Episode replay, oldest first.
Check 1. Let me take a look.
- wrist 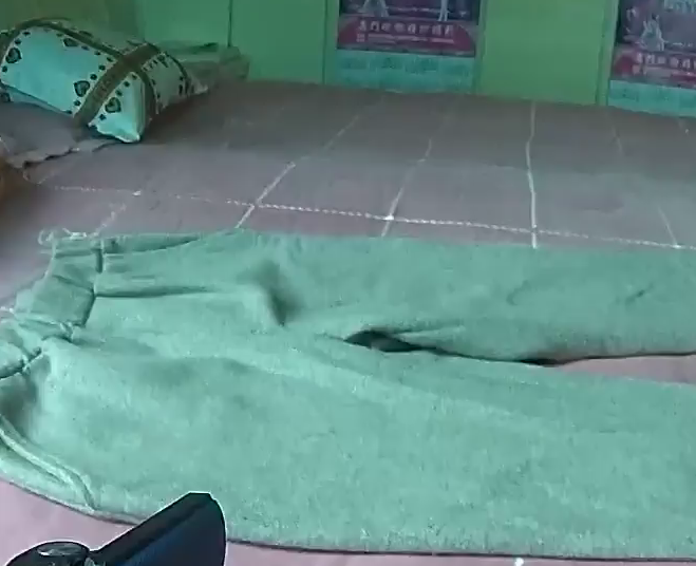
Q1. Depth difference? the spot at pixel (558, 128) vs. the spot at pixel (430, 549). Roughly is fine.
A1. Something like 37 inches.

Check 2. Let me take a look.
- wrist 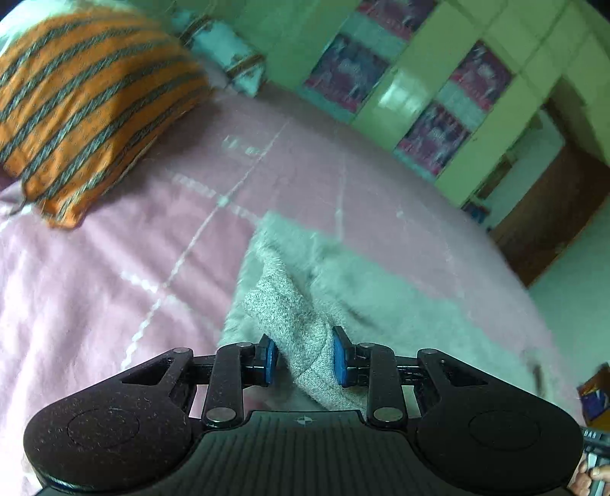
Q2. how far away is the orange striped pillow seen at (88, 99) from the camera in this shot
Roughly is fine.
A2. The orange striped pillow seen at (88, 99) sits about 6 inches away.

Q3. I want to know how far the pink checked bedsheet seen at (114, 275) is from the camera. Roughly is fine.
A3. Looks like 6 inches.

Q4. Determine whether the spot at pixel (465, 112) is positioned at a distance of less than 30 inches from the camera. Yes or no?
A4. no

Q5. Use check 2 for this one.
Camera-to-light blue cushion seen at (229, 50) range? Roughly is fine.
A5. Maybe 23 inches.

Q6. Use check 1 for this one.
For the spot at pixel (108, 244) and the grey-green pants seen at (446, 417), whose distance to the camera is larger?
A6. The spot at pixel (108, 244) is more distant.

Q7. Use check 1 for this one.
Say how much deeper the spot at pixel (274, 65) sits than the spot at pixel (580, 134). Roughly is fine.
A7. It's 35 inches farther away.

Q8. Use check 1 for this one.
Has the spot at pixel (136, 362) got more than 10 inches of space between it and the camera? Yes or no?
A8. yes

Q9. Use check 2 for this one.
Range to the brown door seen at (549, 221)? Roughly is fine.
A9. Roughly 82 inches.

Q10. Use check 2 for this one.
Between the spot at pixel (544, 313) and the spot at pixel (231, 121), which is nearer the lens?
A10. It's the spot at pixel (231, 121).

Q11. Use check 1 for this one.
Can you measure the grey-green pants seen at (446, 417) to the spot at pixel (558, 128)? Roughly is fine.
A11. I get 37 inches.

